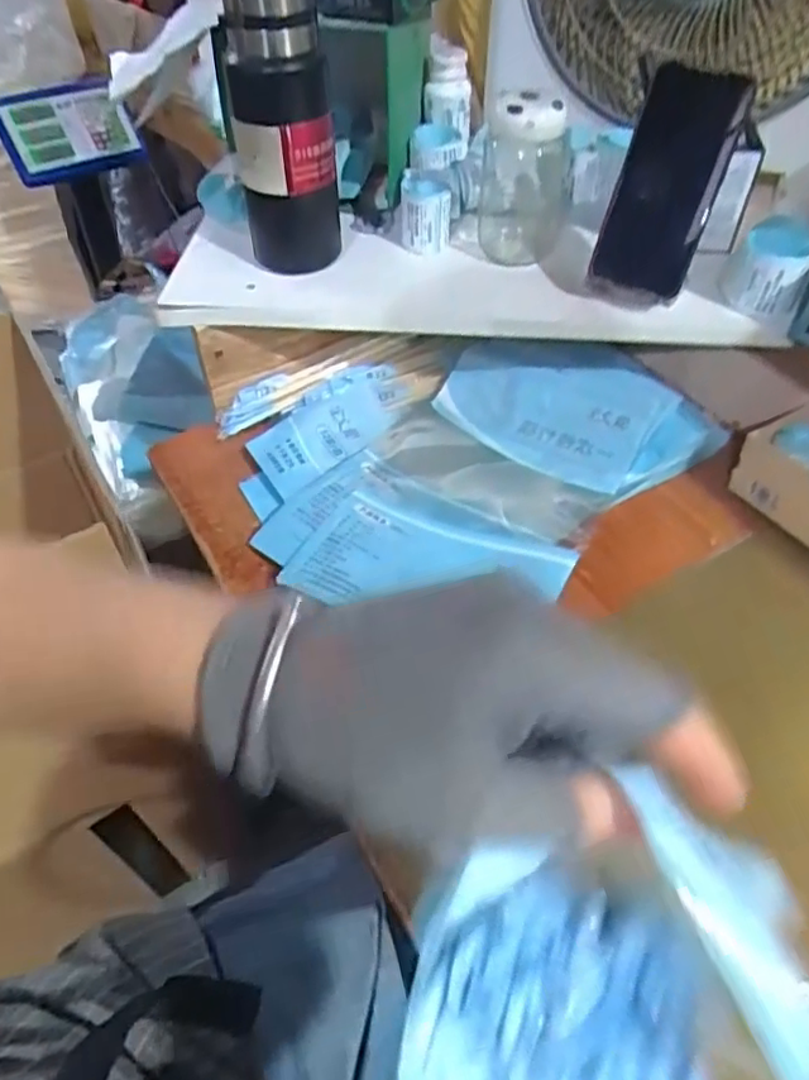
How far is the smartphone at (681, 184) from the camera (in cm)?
57.9
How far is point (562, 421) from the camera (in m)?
0.656
